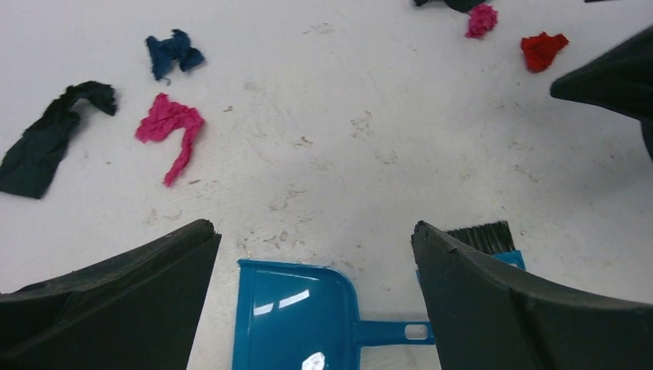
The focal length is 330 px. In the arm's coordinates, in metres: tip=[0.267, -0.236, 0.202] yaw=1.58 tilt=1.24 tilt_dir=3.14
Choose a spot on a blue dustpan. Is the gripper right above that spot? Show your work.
Blue dustpan: pixel (303, 331)
Spot straight below the gripper: (312, 271)
Offset right in the picture ≈ -0.007 m
Offset up in the picture ≈ -0.054 m
Picture right, in the arm's axes = (cos(yaw), sin(yaw)) = (cos(1.58), sin(1.58)) = (-0.009, 1.000)
Picture up, in the arm's axes = (-sin(yaw), cos(yaw)) = (-1.000, -0.009)
Move = offset right * picture right + offset up * picture up = -0.007 * (-0.009, 1.000) + (-0.054) * (-1.000, -0.009) = (0.054, -0.007) m
Goal = tip + move = (0.267, -0.236) + (0.054, -0.007) = (0.321, -0.243) m
Length of the move = sqrt(0.054^2 + (-0.007)^2) = 0.054 m
Lined up (within 0.02 m)? 0.054 >= 0.02, so no
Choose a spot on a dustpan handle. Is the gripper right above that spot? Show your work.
Dustpan handle: pixel (375, 333)
Spot straight below the gripper: (312, 271)
Offset right in the picture ≈ 0.058 m
Offset up in the picture ≈ -0.054 m
Picture right, in the arm's axes = (cos(yaw), sin(yaw)) = (cos(1.58), sin(1.58)) = (-0.009, 1.000)
Picture up, in the arm's axes = (-sin(yaw), cos(yaw)) = (-1.000, -0.009)
Move = offset right * picture right + offset up * picture up = 0.058 * (-0.009, 1.000) + (-0.054) * (-1.000, -0.009) = (0.053, 0.058) m
Goal = tip + move = (0.267, -0.236) + (0.053, 0.058) = (0.320, -0.178) m
Length of the move = sqrt(0.053^2 + 0.058^2) = 0.079 m
Lined up (within 0.02 m)? 0.079 >= 0.02, so no
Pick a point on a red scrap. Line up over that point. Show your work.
Red scrap: pixel (543, 45)
Spot straight below the gripper: (312, 271)
Offset right in the picture ≈ 0.272 m
Offset up in the picture ≈ 0.269 m
Picture right, in the arm's axes = (cos(yaw), sin(yaw)) = (cos(1.58), sin(1.58)) = (-0.009, 1.000)
Picture up, in the arm's axes = (-sin(yaw), cos(yaw)) = (-1.000, -0.009)
Move = offset right * picture right + offset up * picture up = 0.272 * (-0.009, 1.000) + 0.269 * (-1.000, -0.009) = (-0.271, 0.270) m
Goal = tip + move = (0.267, -0.236) + (-0.271, 0.270) = (-0.004, 0.034) m
Length of the move = sqrt((-0.271)^2 + 0.270^2) = 0.383 m
Lined up to begin with (within 0.02 m)? 0.383 >= 0.02, so no
